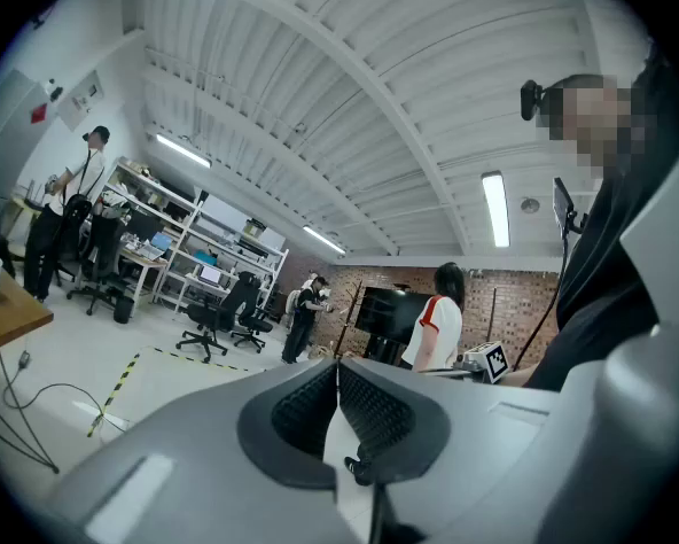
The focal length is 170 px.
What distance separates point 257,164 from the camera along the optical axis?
253.9cm

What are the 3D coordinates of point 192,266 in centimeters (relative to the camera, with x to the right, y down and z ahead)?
(-276.5, -9.1, 265.6)

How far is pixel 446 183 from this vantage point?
1736 mm

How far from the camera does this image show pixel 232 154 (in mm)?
2375

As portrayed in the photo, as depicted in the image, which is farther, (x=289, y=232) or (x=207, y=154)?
(x=289, y=232)

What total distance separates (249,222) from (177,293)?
2.21 metres

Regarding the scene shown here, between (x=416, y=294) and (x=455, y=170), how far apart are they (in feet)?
5.41

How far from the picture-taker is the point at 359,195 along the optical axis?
2.59m

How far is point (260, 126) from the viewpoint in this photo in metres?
1.76

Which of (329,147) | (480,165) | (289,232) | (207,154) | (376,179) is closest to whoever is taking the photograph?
(480,165)

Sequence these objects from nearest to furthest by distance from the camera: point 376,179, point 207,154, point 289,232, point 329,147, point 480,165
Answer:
1. point 480,165
2. point 329,147
3. point 376,179
4. point 207,154
5. point 289,232

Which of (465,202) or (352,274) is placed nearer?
(465,202)

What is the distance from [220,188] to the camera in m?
2.98

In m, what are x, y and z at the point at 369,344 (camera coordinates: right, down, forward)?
(0.512, 1.223, 2.760)

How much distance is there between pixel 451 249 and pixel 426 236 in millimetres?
511

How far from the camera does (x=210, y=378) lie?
1.30 meters

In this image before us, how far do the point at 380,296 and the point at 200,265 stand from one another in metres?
3.06

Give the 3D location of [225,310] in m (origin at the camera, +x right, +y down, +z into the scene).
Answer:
(-1.268, 0.433, 1.695)

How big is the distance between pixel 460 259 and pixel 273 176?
11.711 feet

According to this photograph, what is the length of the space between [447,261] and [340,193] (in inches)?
85.41

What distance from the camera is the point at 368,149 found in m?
1.74

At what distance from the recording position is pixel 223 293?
8.332 ft

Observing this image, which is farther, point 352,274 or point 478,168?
point 352,274
